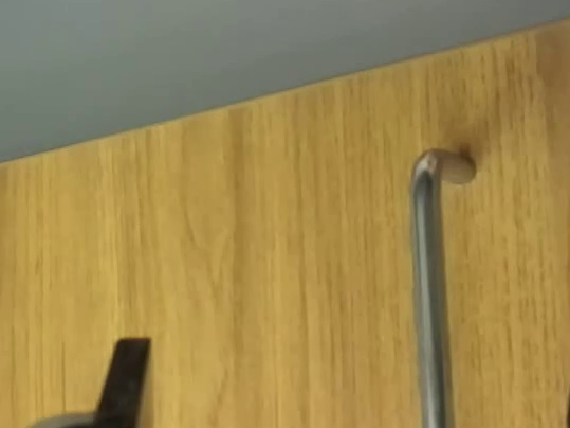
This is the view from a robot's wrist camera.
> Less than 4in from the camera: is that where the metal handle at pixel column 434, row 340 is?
no
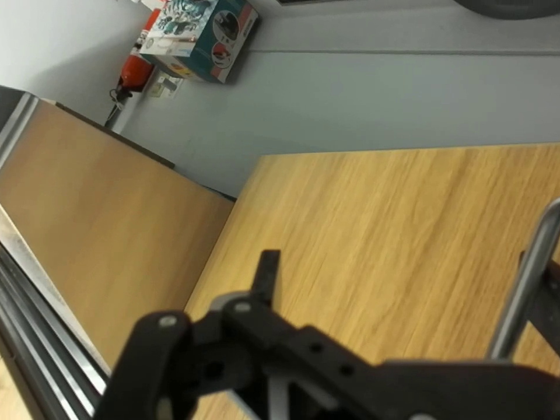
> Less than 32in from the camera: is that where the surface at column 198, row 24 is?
no
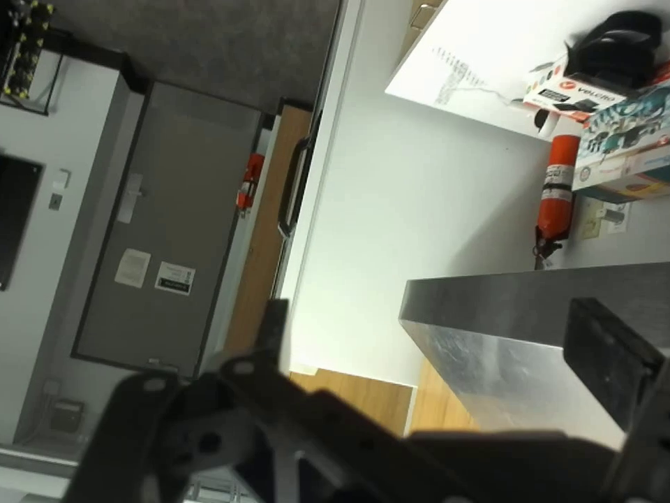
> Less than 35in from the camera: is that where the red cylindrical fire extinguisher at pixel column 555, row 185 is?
no
